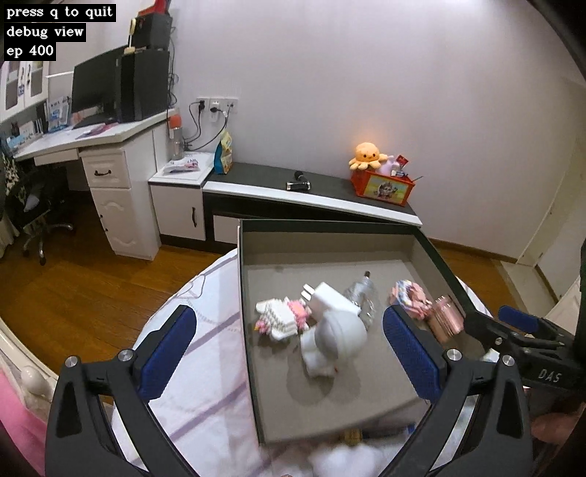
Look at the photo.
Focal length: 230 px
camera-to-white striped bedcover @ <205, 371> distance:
0.18 meters.
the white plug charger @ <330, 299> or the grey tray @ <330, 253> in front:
The white plug charger.
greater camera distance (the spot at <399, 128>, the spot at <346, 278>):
The spot at <399, 128>.
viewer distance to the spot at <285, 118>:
1.13 meters.
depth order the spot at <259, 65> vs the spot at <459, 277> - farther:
The spot at <459, 277>.
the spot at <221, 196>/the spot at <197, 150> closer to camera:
The spot at <221, 196>.
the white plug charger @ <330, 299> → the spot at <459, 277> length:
1.85 meters.
